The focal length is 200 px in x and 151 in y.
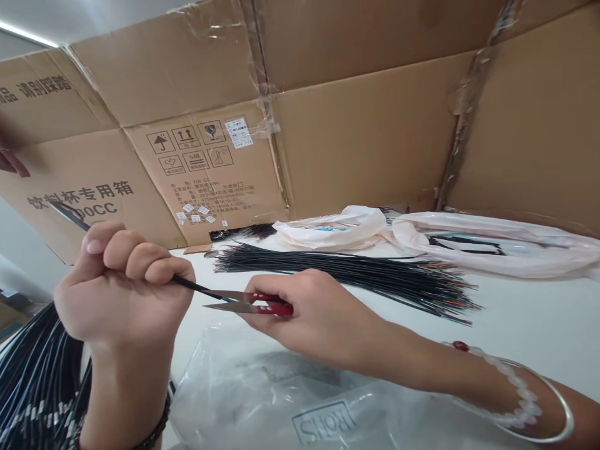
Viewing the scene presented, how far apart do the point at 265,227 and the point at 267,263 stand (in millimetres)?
265

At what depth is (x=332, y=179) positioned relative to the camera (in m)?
0.632

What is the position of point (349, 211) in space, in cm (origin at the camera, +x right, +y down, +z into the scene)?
(15.1, -5.7, 68.5)

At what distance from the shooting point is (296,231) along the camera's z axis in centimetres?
56.9

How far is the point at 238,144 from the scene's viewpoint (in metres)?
0.507

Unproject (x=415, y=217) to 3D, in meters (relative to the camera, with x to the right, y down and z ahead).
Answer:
(0.306, -0.026, 0.627)

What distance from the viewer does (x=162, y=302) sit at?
0.119m

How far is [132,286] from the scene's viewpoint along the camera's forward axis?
119 millimetres

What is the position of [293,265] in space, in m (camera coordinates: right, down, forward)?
(-0.020, 0.130, 0.492)

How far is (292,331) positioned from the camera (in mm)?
131

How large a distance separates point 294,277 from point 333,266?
351 millimetres

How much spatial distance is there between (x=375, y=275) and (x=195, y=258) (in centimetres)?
49.5

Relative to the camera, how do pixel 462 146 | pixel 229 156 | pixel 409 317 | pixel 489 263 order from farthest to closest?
pixel 462 146 → pixel 229 156 → pixel 489 263 → pixel 409 317

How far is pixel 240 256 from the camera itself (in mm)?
531

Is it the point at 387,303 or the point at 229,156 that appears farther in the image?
the point at 229,156

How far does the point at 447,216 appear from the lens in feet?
1.990

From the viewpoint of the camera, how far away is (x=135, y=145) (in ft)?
1.498

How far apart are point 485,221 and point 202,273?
0.720 m

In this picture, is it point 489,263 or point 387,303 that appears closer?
point 387,303

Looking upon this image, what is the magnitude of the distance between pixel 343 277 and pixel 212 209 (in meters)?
0.450

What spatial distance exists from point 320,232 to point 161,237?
54.2 cm

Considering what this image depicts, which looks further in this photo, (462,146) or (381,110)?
(462,146)

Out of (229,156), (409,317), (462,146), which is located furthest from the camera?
(462,146)
